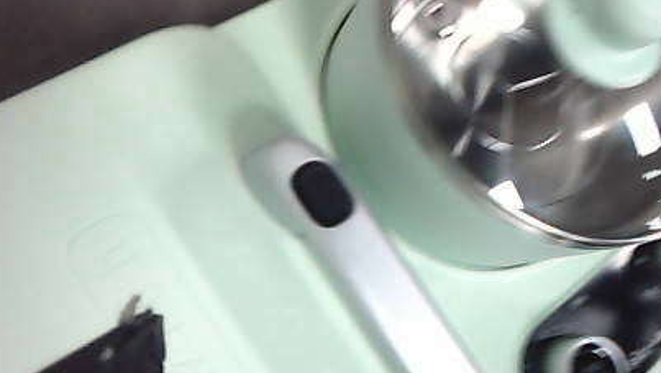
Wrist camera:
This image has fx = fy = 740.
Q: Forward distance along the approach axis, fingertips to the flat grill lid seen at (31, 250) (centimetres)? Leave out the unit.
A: 11.6
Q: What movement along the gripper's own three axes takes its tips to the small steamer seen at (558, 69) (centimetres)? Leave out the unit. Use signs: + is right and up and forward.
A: (4.9, 0.4, 16.0)
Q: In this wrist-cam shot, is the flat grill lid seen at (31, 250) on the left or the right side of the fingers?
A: left
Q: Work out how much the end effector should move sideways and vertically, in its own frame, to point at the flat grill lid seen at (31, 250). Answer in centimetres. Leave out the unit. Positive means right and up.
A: (-13.0, -4.6)
